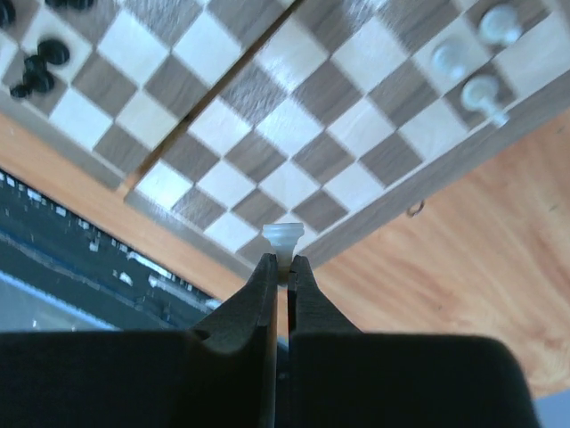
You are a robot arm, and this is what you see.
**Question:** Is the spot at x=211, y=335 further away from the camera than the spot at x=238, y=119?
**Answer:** No.

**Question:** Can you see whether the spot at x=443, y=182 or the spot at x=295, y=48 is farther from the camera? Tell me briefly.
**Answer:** Probably the spot at x=443, y=182.

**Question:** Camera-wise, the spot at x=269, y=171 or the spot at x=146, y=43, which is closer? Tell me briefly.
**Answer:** The spot at x=146, y=43 is closest.

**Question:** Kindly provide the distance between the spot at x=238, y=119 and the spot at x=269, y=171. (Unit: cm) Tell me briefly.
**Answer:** My estimate is 4.0 centimetres.

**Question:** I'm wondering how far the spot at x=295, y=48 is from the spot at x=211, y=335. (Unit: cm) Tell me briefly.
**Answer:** Roughly 17.1 centimetres in a straight line.

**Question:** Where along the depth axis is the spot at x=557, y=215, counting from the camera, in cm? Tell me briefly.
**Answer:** The camera is 28.3 centimetres from the spot at x=557, y=215.

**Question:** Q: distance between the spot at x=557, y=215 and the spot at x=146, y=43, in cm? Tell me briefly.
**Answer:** About 30.8 centimetres, straight-line.

